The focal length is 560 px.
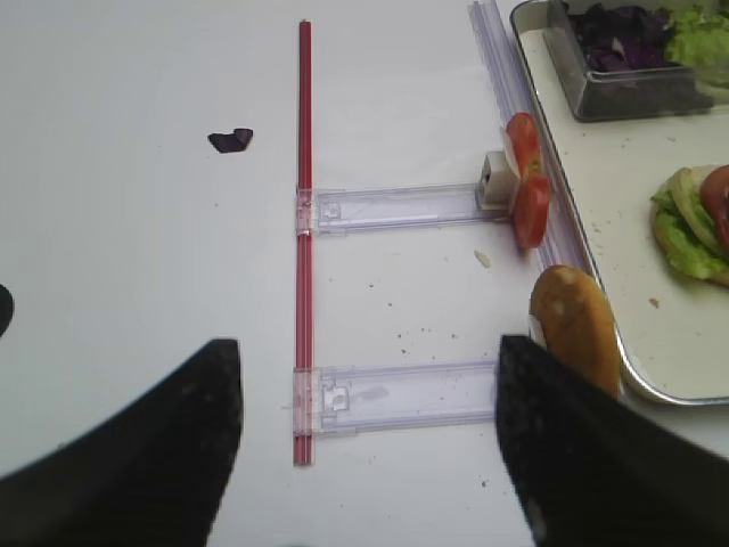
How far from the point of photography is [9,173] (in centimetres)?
44.1

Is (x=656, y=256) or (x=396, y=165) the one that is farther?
(x=396, y=165)

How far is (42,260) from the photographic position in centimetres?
39.4

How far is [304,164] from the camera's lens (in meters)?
0.435

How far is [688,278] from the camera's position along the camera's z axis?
1.200 feet

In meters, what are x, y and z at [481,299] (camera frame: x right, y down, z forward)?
(0.075, 0.034, 0.365)

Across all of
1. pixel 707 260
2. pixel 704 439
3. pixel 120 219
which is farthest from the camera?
pixel 120 219

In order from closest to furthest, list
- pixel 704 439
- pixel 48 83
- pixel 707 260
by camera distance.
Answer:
1. pixel 704 439
2. pixel 707 260
3. pixel 48 83

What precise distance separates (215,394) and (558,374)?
2.41 inches

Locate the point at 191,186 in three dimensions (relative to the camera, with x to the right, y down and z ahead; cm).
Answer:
(-13.3, -4.6, 42.7)

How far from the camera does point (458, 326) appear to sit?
0.355m

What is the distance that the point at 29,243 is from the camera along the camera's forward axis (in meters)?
0.403

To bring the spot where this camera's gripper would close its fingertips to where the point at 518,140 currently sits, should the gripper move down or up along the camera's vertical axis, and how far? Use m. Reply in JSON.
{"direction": "up", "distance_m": 0.098}

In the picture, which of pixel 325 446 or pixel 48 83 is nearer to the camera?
pixel 325 446

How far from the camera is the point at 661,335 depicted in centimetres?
34.5

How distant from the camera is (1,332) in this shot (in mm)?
365

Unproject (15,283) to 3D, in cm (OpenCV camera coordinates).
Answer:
(-24.0, 2.5, 38.5)

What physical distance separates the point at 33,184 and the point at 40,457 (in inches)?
8.47

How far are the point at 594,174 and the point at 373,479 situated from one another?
269mm

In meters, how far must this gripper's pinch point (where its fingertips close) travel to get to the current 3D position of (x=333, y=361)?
0.229

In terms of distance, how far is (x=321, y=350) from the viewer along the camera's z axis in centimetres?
34.9

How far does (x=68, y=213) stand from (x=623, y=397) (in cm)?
39.6

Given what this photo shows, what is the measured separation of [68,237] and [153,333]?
10.8 cm

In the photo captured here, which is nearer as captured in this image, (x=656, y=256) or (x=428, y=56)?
(x=656, y=256)

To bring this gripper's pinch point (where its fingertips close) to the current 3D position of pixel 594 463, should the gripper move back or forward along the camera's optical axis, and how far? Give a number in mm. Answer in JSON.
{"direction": "back", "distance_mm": 46}

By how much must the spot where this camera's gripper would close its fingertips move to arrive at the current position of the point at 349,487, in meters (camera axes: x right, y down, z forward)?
(-0.010, 0.103, 0.184)

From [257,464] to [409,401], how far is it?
3.64 inches
